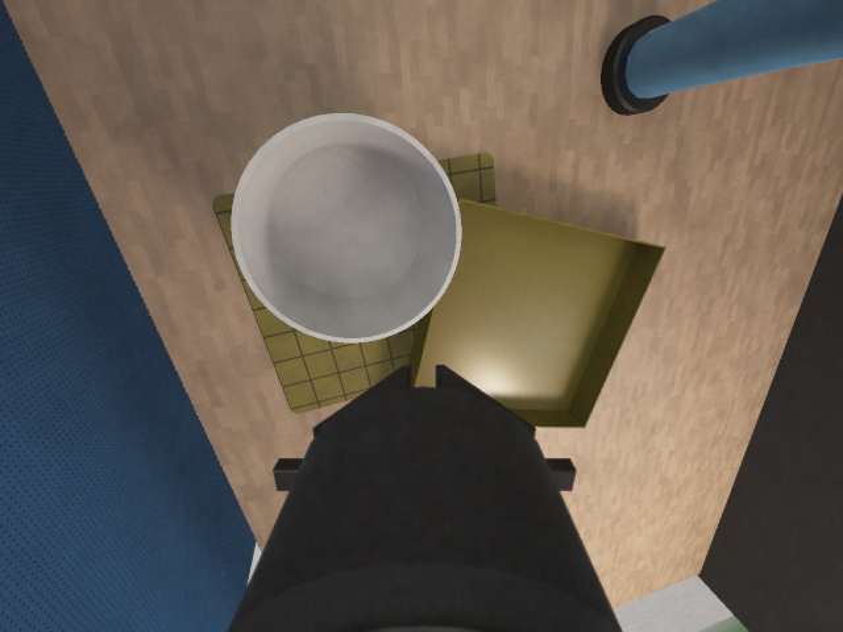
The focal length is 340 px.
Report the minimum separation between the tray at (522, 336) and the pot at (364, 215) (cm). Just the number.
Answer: 1.2
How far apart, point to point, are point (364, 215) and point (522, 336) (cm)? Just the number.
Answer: 27.8
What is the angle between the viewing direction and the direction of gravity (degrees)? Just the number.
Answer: 26
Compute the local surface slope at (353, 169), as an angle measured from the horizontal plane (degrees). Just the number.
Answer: 0
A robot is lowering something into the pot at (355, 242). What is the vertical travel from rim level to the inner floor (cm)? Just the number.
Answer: 9.5
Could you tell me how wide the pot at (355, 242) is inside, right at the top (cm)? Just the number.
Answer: 18.0
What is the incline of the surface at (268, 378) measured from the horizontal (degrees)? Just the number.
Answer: 0
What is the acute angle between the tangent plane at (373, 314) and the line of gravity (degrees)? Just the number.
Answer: 5
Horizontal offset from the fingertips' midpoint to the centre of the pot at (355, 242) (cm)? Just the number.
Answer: 4.6
